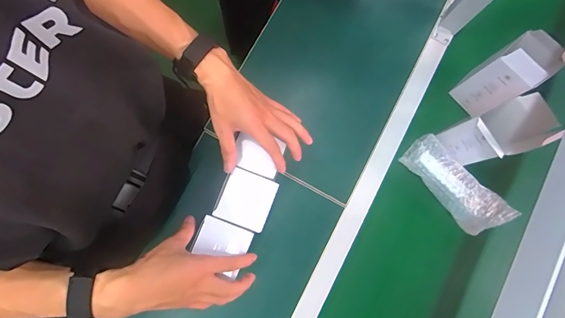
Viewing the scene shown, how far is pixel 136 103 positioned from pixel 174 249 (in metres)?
0.181

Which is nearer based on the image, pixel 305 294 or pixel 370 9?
pixel 305 294

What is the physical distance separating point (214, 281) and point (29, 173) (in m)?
0.247

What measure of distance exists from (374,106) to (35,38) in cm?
60.3

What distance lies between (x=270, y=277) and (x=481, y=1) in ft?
2.133

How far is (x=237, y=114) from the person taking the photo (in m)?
0.466

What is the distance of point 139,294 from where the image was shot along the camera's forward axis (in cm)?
39.8

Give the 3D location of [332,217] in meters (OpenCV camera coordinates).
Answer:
(0.094, 0.108, 0.685)

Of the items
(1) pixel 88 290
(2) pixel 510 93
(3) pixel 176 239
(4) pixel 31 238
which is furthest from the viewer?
(2) pixel 510 93

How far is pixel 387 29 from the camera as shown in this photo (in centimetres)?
78.4

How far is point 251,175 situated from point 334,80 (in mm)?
350

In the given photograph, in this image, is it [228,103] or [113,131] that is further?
[228,103]

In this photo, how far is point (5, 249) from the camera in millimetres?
317

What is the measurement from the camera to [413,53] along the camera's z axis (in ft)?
2.502

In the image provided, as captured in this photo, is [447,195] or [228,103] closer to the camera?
[228,103]

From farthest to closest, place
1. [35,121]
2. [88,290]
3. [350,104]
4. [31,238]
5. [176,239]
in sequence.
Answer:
[350,104] → [176,239] → [88,290] → [31,238] → [35,121]

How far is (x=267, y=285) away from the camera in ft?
2.285

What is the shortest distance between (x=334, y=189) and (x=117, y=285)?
40.6cm

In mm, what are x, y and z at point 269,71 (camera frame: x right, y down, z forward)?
(-26, -180, 761)

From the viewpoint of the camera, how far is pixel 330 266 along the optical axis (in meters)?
0.705

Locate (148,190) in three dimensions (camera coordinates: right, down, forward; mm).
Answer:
(-174, 40, 480)

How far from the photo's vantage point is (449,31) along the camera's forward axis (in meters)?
0.755

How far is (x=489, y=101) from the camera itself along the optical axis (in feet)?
2.181
